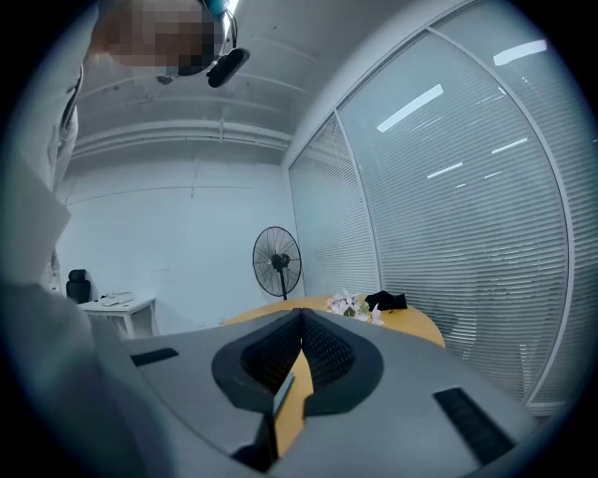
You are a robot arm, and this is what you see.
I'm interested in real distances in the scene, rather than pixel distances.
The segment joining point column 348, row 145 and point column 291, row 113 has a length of 5.1 feet.
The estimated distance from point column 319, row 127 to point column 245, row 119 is 4.7 feet.
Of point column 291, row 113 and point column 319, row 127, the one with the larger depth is point column 291, row 113.
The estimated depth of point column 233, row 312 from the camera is 5.2 feet.
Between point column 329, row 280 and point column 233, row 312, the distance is 4.2 feet.
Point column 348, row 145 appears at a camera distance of 3.3 feet.
